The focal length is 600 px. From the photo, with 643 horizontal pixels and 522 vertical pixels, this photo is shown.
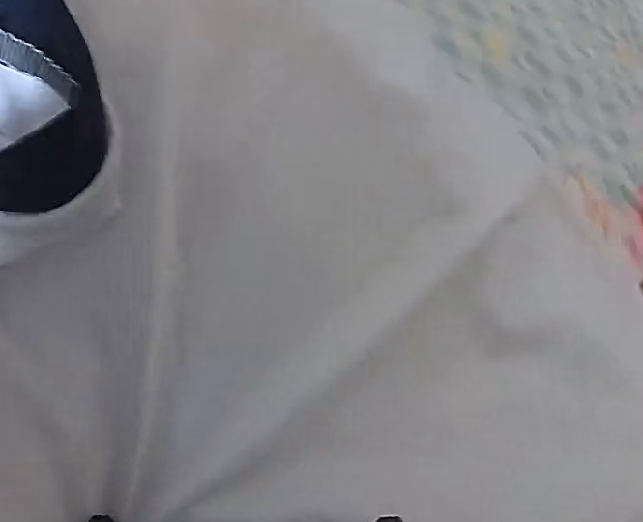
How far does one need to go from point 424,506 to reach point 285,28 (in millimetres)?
155

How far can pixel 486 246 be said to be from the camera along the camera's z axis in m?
0.18

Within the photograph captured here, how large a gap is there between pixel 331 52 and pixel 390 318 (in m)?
0.10

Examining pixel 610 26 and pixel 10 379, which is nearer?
pixel 10 379

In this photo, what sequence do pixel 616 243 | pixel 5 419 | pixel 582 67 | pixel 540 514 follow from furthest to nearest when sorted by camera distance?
pixel 582 67
pixel 616 243
pixel 540 514
pixel 5 419

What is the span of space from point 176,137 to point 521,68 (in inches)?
8.99

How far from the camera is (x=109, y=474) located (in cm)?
10.1

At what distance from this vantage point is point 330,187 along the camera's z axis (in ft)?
0.53

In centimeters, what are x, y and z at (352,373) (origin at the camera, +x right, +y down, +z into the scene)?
(0.7, 2.5, 13.4)

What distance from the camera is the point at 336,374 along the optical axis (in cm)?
13.2

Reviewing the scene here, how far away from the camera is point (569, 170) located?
0.27 metres

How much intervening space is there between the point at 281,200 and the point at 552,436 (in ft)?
0.33

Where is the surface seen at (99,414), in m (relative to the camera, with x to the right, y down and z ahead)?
(-0.043, 0.029, 0.106)

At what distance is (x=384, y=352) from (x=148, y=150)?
7.5 centimetres

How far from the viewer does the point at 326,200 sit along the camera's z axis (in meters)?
0.16

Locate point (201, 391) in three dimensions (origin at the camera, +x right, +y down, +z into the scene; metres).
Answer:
(-0.024, 0.027, 0.118)

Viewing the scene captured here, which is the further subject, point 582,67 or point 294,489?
point 582,67

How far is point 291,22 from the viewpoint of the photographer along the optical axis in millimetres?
197

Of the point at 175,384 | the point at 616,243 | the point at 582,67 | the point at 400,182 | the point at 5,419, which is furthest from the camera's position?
the point at 582,67

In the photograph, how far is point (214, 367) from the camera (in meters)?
0.12

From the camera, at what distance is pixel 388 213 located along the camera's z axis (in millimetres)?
167

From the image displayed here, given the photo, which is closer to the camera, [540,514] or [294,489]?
[294,489]

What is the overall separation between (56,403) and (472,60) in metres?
0.24
